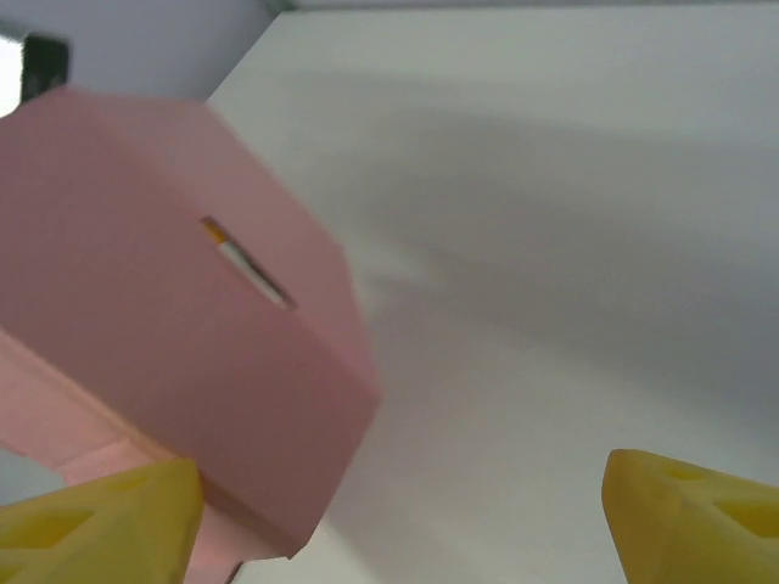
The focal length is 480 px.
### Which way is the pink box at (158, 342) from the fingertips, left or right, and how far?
5.2 cm to the left

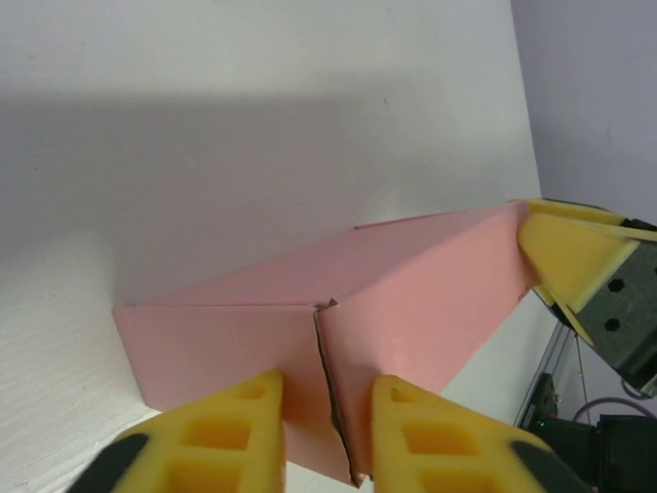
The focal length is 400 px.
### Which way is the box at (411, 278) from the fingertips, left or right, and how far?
2.0 cm to the right

